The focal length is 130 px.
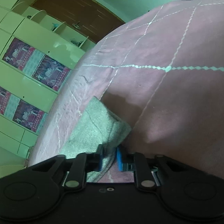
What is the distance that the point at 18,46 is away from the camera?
132.1 centimetres

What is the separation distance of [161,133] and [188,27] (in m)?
0.18

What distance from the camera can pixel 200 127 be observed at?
0.09m

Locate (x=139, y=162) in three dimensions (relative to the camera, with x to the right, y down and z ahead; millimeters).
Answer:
(18, 34, 82)

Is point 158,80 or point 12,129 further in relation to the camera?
point 12,129

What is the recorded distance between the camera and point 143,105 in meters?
0.16

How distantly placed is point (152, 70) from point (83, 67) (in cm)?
48.8

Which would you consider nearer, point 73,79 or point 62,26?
point 73,79

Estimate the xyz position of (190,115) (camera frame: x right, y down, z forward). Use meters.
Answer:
(0.070, 0.002, 0.102)

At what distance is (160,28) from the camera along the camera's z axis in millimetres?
212

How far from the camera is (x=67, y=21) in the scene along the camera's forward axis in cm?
182.2

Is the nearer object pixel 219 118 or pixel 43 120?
pixel 219 118

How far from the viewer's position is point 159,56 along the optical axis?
17.5cm

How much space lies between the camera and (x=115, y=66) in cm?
29.1

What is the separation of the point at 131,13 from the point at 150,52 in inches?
99.80

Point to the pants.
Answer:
(96, 127)

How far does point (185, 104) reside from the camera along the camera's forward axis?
0.11 metres

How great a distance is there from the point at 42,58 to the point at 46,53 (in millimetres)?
75
